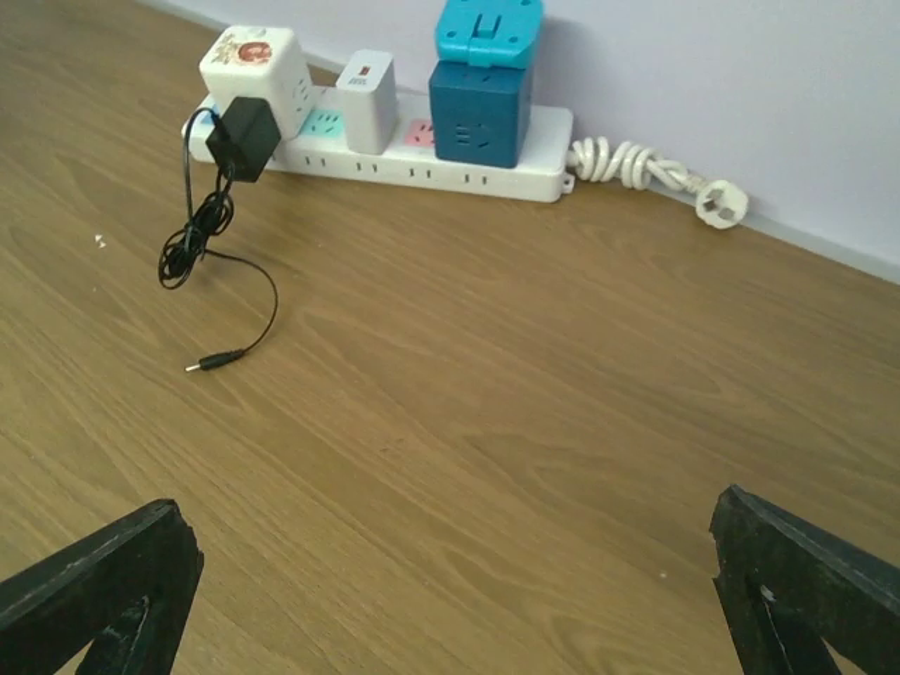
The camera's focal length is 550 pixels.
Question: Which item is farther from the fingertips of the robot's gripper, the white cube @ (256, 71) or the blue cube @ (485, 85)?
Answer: white cube

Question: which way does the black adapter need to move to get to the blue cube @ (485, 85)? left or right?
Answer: right

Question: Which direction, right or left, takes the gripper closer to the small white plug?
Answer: left

